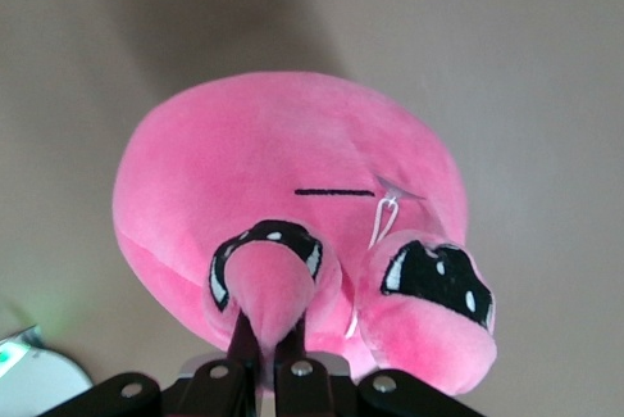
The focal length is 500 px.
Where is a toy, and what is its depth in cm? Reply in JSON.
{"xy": [281, 198], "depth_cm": 20.5}
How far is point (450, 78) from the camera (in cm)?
52.6
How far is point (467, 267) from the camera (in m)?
0.182
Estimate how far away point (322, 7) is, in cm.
52.4
